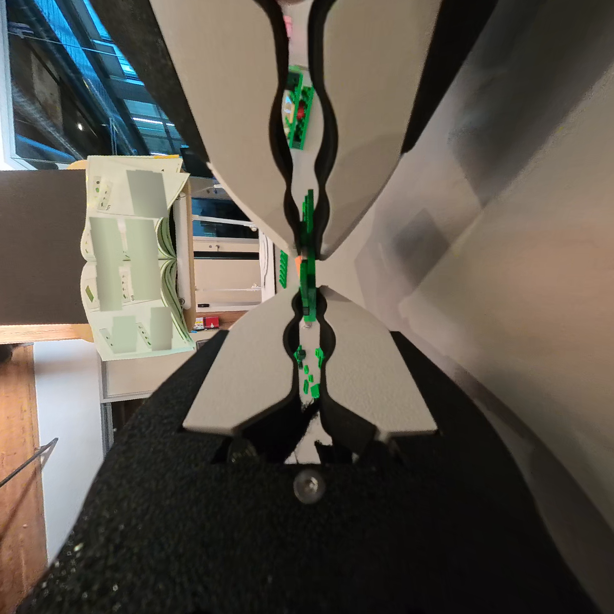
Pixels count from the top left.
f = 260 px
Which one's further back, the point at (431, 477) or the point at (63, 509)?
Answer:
The point at (63, 509)
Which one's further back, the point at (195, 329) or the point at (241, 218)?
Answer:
The point at (241, 218)
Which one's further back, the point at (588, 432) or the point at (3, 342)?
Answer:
The point at (3, 342)
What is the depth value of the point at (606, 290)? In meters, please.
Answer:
0.06 metres
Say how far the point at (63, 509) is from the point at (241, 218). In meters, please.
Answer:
4.43 metres
